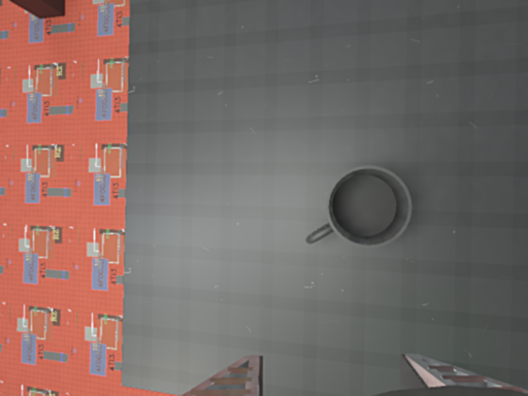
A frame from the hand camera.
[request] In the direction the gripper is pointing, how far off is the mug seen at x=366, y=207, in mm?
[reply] 346 millimetres
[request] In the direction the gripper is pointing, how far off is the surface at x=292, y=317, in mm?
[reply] 360 millimetres
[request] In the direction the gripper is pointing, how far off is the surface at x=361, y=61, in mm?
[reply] 367 millimetres
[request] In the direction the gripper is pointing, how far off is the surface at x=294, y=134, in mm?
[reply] 380 millimetres
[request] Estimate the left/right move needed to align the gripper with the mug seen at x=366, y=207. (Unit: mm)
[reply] Right 110 millimetres
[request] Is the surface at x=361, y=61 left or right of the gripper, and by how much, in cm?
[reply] Right 10.6 centimetres
